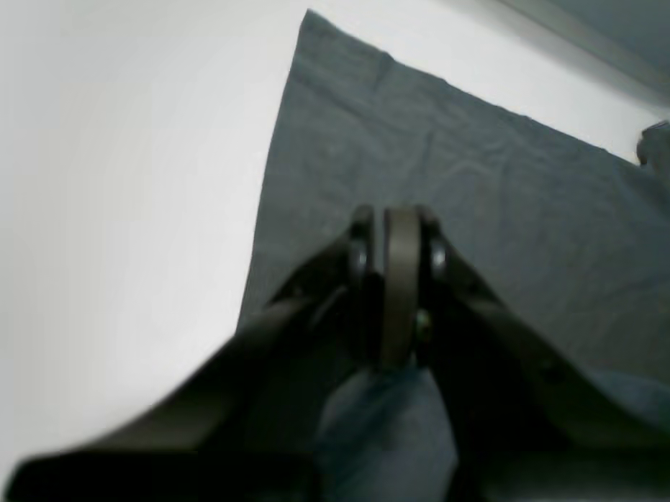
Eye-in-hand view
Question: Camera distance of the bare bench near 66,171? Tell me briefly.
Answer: The z-distance from the camera to the bare bench near 66,171 is 8.6 inches.

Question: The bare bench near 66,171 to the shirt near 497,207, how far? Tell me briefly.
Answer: The distance separating the bare bench near 66,171 and the shirt near 497,207 is roughly 10.8 inches.

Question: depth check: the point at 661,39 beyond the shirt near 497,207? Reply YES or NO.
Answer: YES.

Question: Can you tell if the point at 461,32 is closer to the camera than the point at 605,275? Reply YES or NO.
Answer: NO.

